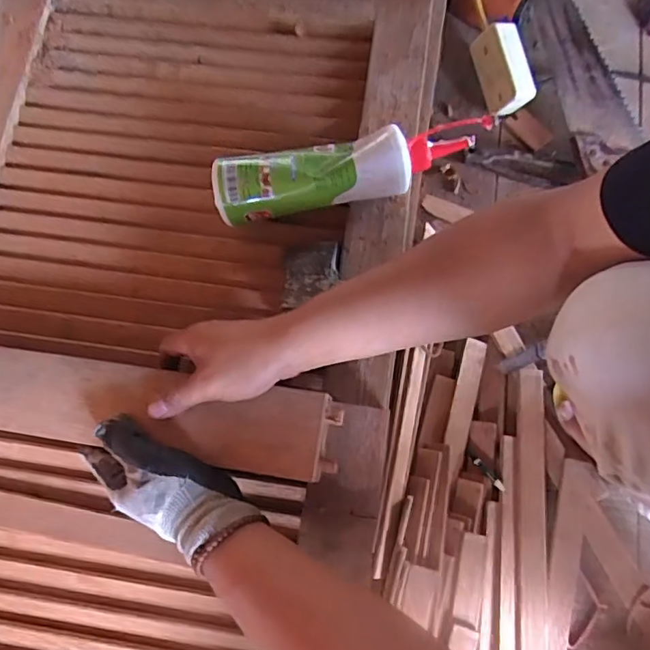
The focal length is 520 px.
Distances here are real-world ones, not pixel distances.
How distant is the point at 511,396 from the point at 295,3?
1.708ft

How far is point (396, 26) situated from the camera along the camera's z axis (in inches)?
22.89

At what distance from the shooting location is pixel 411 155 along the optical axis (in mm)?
482

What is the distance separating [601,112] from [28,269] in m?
0.73

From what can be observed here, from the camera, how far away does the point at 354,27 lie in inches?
23.45

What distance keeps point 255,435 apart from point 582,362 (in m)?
0.24

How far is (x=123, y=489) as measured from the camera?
0.39 m

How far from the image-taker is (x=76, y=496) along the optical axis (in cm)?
47.7

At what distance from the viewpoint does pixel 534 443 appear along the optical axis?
0.62 m

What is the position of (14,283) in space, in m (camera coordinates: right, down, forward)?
(-0.320, -0.043, 0.539)

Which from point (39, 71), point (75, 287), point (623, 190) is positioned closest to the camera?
point (623, 190)

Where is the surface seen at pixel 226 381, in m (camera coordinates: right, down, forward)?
(-0.076, 0.043, 0.397)

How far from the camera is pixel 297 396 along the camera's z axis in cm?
41.3

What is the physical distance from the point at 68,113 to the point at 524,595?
0.74m

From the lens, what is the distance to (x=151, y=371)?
0.44m

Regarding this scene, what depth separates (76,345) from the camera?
518 millimetres

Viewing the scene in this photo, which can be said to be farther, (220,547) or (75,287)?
(75,287)

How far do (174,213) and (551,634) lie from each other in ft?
2.01

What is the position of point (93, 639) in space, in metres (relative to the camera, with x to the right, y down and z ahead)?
(-0.201, 0.273, 0.446)

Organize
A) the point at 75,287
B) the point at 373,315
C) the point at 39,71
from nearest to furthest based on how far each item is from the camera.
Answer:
1. the point at 373,315
2. the point at 75,287
3. the point at 39,71

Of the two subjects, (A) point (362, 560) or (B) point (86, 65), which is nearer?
(A) point (362, 560)

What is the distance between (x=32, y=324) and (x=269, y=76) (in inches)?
14.34

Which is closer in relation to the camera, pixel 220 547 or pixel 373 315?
pixel 220 547
